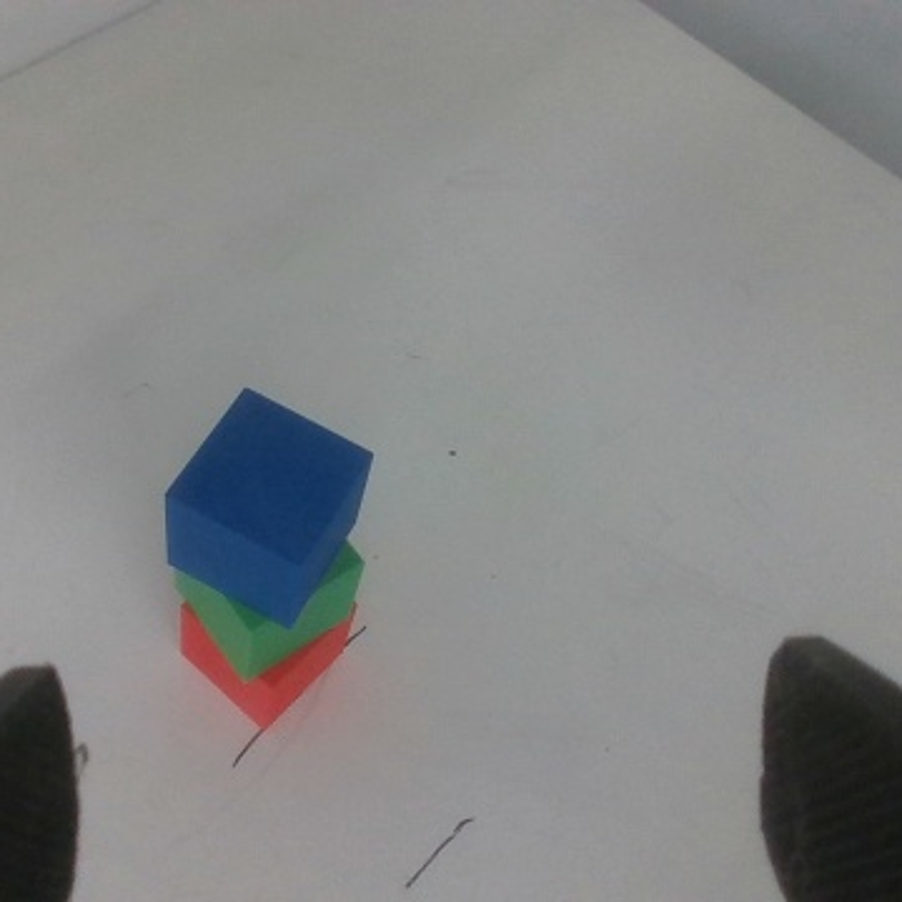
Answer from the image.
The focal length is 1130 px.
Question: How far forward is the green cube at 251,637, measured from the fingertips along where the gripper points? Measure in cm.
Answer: ~25.7 cm.

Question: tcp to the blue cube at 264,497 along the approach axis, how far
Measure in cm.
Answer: ~24.0 cm.

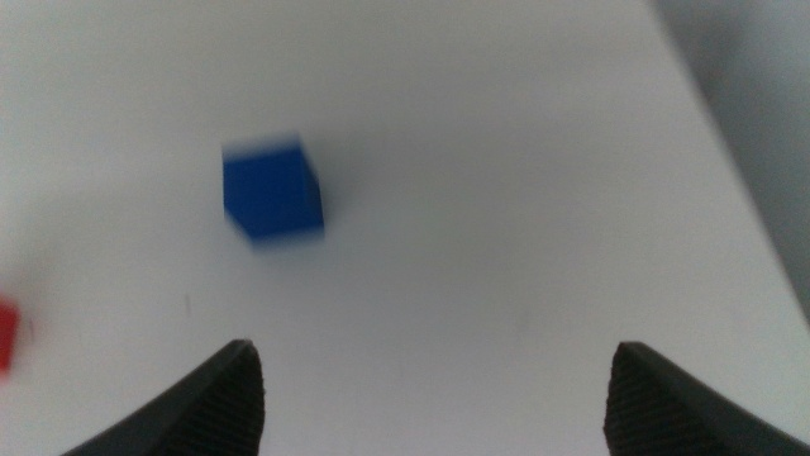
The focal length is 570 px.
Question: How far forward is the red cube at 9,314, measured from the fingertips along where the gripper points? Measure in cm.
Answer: ~23.5 cm.

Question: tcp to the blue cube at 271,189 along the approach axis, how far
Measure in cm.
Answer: ~23.2 cm.

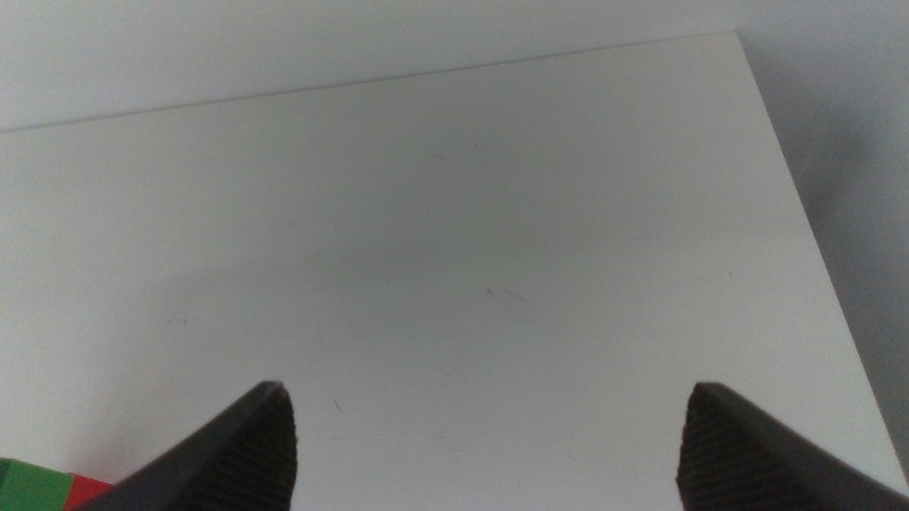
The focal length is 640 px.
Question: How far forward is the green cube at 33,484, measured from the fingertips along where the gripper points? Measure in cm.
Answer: ~18.4 cm.

